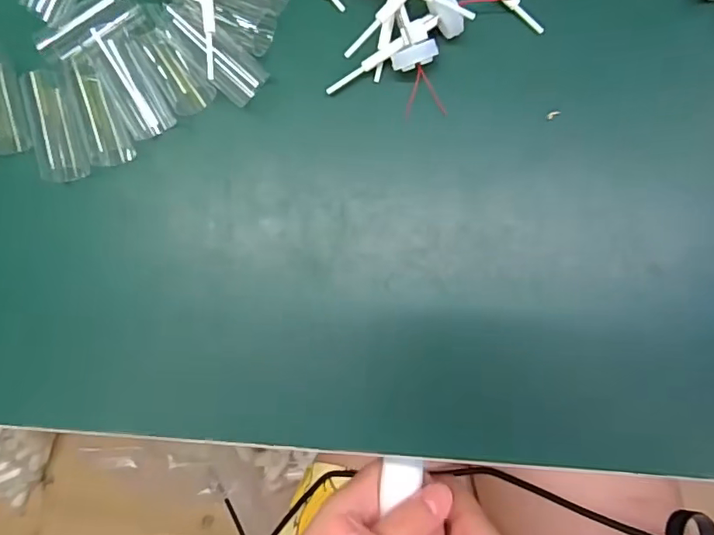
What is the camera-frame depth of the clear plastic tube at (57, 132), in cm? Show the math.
Edges: (46, 69), (67, 183)
True size parallel to the image plane ~ 5.5 cm
Apparent size = sqrt((67 - 46)**2 + (183 - 69)**2) = 116 px
Focal length ~ 540 px
Depth = focal length * true size / apparent size = 540 * 5.5 / 116 = 25.6 cm
